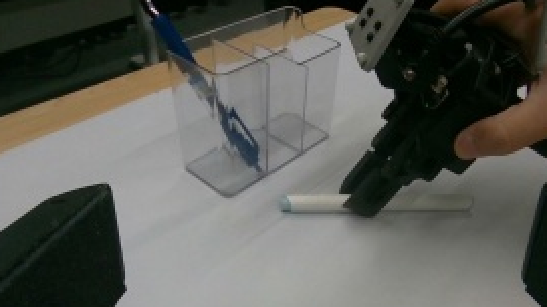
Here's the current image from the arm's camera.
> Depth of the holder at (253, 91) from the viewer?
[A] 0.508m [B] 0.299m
B
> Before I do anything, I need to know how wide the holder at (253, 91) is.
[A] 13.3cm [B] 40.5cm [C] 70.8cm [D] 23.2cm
A
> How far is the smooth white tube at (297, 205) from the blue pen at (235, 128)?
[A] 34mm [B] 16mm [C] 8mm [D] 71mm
D
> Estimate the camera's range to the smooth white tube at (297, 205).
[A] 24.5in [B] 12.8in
B
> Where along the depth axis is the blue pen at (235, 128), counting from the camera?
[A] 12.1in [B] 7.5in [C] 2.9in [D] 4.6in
A
